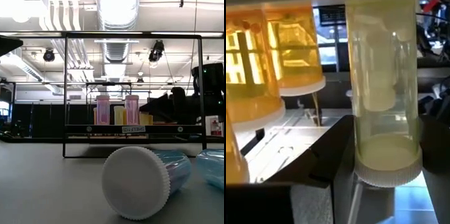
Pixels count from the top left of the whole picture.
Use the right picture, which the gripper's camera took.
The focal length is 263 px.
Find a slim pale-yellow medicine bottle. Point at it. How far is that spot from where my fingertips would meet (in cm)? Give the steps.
Where the fingertips would meet: at (393, 129), depth ≈ 10.9 cm
Slim pale-yellow medicine bottle: at (386, 102), depth ≈ 9.5 cm
Ahead = object depth - fingertip depth = 9.5 - 10.9 = -1.4 cm
Right of the fingertips ≈ -0.4 cm
Down from the fingertips ≈ -1.2 cm
Distance = sqrt(ahead^2 + right^2 + down^2) = sqrt((-1.4)^2 + (-0.4)^2 + (-1.2)^2) = 1.9 cm
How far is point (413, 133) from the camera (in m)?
0.100
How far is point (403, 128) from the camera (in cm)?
9.8
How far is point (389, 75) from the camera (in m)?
0.093
